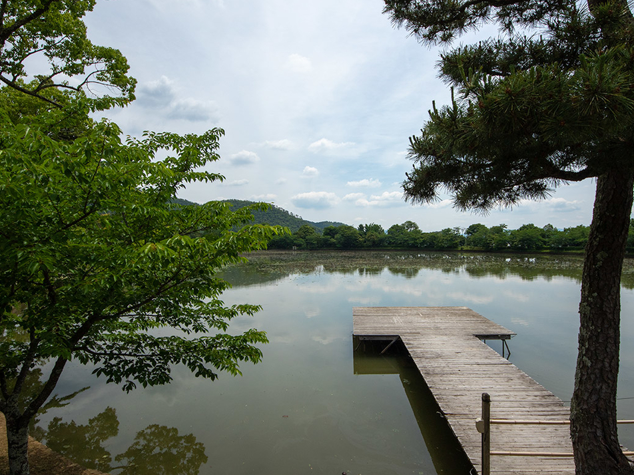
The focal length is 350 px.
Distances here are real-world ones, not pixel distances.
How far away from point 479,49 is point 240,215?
9.80 feet

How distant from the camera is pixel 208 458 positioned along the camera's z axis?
5.50m

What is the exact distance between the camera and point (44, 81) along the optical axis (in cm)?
778

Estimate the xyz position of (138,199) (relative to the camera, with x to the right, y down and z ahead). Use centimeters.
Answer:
(-168, -35, 346)

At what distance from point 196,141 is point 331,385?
598cm

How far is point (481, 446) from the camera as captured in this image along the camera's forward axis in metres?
4.60

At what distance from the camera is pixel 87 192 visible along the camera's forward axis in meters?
2.83

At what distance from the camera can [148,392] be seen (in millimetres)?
7885

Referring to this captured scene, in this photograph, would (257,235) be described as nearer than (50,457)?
Yes

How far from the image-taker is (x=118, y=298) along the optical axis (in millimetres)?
3363

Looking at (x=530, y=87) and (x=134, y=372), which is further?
(x=134, y=372)

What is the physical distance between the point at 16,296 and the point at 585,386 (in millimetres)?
4821

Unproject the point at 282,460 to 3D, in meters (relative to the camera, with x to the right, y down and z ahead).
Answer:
(-0.51, 3.44, 5.32)

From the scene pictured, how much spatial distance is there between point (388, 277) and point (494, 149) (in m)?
23.1

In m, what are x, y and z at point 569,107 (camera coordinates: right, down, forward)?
(1.31, -0.67, 1.70)

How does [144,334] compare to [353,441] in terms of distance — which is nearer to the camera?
[144,334]

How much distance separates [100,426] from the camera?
21.4 feet

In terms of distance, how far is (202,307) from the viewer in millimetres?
4653

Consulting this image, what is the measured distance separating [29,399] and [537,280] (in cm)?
2448

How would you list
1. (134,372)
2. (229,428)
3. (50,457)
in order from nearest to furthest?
(134,372) → (50,457) → (229,428)

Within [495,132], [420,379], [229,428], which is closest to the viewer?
[495,132]

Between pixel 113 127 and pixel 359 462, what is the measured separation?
5447 millimetres

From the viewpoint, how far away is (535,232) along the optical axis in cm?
4707
